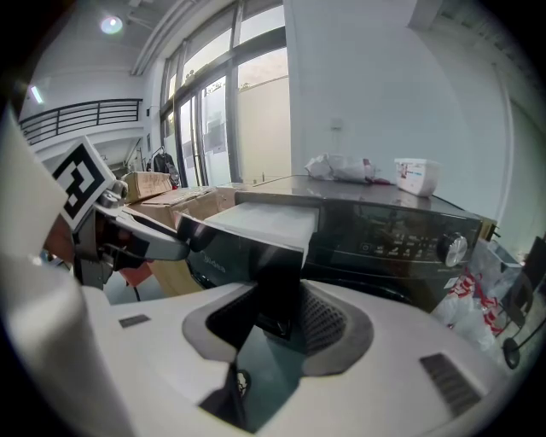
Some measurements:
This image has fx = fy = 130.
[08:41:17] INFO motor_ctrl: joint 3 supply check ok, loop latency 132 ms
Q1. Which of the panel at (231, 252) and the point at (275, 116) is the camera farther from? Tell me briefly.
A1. The point at (275, 116) is more distant.

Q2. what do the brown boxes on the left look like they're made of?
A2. they look like they're made of cardboard.

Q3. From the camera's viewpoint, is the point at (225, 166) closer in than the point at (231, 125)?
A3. No

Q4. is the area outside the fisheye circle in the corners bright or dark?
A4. dark

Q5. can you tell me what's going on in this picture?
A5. a wide-angle view past a gripper's jaws shows a black appliance with a knob, some cardboard boxes and plastic bags in a tall white room with big windows.

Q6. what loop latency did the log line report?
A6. 132 ms

